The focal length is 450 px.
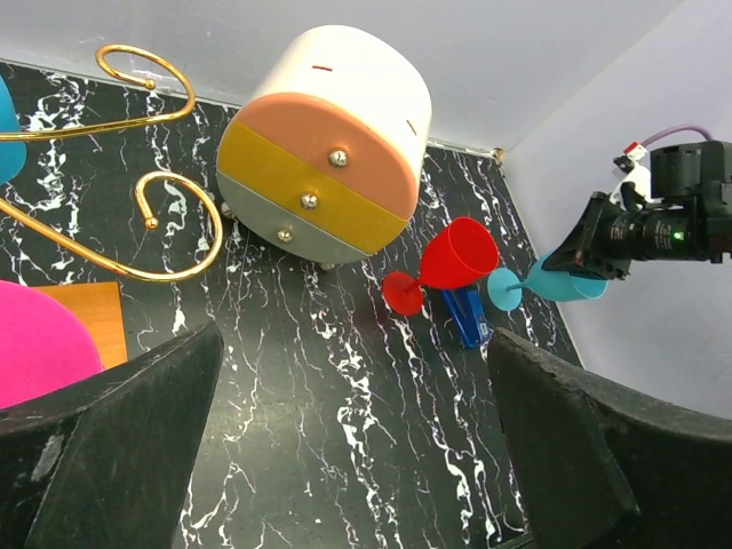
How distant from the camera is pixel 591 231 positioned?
1.784ft

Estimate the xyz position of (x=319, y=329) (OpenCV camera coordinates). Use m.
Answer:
(-0.051, 0.070, 0.605)

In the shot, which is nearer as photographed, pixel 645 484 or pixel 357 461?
pixel 645 484

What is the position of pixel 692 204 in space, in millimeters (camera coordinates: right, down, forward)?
(339, -74, 449)

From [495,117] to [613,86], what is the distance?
0.223 meters

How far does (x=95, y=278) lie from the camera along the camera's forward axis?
0.494 m

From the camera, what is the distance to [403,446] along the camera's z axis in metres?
0.587

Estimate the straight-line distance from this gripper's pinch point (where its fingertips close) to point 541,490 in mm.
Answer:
71

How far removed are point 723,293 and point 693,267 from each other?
2.33 inches

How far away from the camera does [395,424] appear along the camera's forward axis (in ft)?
1.955

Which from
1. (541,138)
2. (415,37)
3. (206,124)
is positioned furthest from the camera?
(541,138)

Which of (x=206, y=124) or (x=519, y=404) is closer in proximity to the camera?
(x=519, y=404)

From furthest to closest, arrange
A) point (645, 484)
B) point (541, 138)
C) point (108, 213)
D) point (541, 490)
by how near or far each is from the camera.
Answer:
point (541, 138), point (108, 213), point (541, 490), point (645, 484)

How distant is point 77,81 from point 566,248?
691mm

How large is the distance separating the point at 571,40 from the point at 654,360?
0.590 m

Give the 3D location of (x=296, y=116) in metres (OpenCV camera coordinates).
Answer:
(-0.060, -0.160, 0.443)

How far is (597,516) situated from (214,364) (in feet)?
0.359

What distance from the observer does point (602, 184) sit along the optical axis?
87.5 centimetres

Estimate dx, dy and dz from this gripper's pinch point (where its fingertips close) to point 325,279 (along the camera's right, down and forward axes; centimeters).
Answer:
(-4.4, -1.6, 49.7)

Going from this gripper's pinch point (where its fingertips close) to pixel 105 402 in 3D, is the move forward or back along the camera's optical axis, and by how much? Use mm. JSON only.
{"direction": "back", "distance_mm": 66}

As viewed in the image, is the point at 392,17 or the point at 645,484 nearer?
the point at 645,484

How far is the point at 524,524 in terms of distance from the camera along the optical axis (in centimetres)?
62.5

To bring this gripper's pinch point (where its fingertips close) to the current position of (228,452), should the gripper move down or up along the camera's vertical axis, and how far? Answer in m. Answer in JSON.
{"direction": "down", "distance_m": 0.170}

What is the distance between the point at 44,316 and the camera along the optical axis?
15.6 cm

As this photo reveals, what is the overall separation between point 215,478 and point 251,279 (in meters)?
0.241

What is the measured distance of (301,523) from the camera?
1.594ft

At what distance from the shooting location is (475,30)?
0.732 meters
